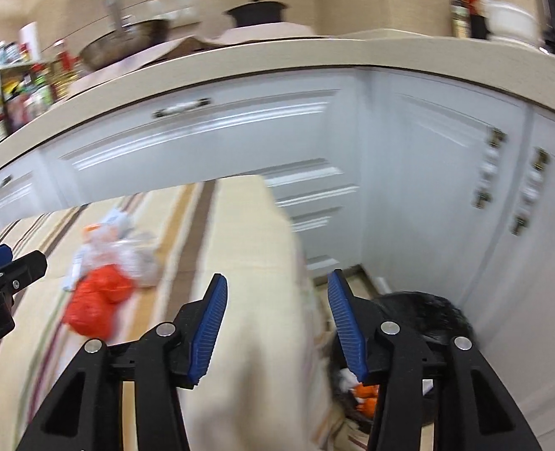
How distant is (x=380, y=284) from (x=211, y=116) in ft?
2.151

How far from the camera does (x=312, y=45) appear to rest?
1.379 feet

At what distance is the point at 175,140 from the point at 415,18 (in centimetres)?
72.8

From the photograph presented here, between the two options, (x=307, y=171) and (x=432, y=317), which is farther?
(x=307, y=171)

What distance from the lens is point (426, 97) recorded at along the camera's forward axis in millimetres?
354

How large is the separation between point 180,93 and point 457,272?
632 mm

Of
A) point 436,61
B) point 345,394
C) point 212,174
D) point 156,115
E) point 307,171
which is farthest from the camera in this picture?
point 307,171

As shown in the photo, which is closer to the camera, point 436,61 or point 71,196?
point 436,61

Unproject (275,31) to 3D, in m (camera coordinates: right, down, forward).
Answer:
(-0.006, -0.498, 0.525)

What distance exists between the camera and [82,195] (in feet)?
1.651

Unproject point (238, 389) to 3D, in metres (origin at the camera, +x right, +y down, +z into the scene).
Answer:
(-0.026, 0.110, 0.145)

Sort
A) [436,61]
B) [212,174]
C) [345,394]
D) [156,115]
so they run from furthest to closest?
[212,174]
[156,115]
[345,394]
[436,61]

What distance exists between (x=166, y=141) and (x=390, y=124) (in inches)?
19.16

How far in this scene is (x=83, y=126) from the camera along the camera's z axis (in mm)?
410

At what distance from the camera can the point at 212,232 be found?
29.5 cm

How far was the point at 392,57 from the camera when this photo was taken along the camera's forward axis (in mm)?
369

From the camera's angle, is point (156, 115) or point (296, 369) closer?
point (296, 369)

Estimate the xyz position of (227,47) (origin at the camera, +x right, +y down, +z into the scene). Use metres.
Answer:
(-0.095, -0.333, 0.394)

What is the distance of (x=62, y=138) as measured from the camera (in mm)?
407

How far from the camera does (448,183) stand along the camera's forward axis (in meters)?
0.365

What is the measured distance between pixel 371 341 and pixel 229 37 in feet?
2.303

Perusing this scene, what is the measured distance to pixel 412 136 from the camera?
433 mm

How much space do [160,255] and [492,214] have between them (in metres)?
0.450
